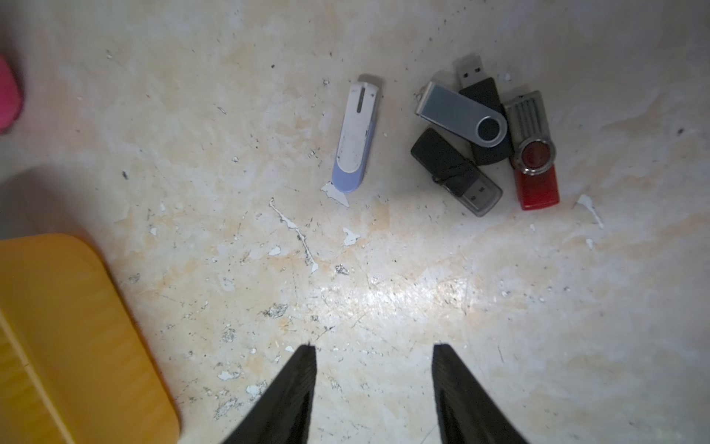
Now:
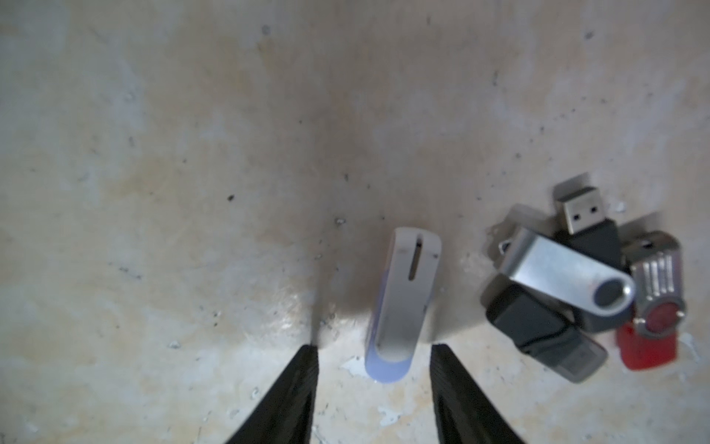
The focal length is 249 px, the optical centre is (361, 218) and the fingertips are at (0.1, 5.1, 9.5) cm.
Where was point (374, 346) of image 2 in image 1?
[336, 159]
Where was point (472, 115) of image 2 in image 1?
[401, 14]
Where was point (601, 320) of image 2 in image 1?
[487, 152]
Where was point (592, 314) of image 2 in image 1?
[479, 146]
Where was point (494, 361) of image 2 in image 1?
[423, 200]
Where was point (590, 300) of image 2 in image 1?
[476, 133]
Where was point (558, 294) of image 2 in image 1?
[453, 128]
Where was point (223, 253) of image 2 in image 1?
[265, 100]
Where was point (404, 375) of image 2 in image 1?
[356, 189]
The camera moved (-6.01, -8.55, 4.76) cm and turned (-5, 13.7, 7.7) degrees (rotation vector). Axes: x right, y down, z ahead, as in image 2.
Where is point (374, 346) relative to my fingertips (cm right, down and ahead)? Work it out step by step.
Same point in image 1: (336, 159)
Lens distortion: small
Corrected for the turn = (336, 159) rotated by (5, -13.7, -7.7) degrees = (262, 140)
Shift in y = 140 - 346 = -206 px
Pixels from centre = 140 - 218 = -78 px
Depth = (focal length * move down - pixels from centre * move ahead) / shift = (249 * (-8.55) - (-78) * 4.76) / (-206) = (-2128.95 - (-371.28)) / (-206) = -1757.67 / (-206) = 8.5 cm
Right of the camera ~ 0.5 cm
Down from the camera ~ 4.1 cm
From the fingertips = (right, down, depth) - fingertips = (0.5, 4.1, 8.5) - (0.1, 5.1, 9.5) = (0.4, -1.0, -1.0) cm
Would the fingertips close on that exact spot? maybe
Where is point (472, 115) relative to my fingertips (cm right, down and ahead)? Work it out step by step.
Same point in image 1: (401, 14)
Lens distortion: small
Corrected for the turn = (401, 14) rotated by (5, -13.7, -7.7) degrees = (310, -26)
Shift in x = 310 - 472 = -162 px
Pixels from centre = 310 - 361 = -51 px
Depth = (focal length * move right - pixels from centre * move ahead) / shift = (249 * (-6.01) - (-51) * 4.76) / (-162) = (-1496.49 - (-242.76)) / (-162) = -1253.73 / (-162) = 7.7 cm
Right of the camera ~ 3.5 cm
Down from the camera ~ -3.0 cm
From the fingertips = (right, down, depth) - fingertips = (3.5, -3.0, 7.7) - (0.1, 5.1, 9.5) = (3.4, -8.1, -1.8) cm
Would the fingertips close on that exact spot? no
